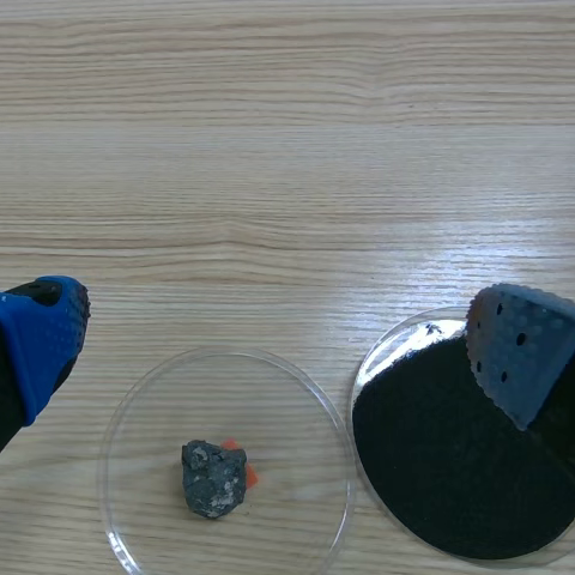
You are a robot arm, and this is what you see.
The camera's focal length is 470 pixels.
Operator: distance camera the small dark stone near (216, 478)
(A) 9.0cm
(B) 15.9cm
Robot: (B) 15.9cm
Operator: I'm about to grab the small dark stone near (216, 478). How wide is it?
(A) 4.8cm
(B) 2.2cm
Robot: (B) 2.2cm
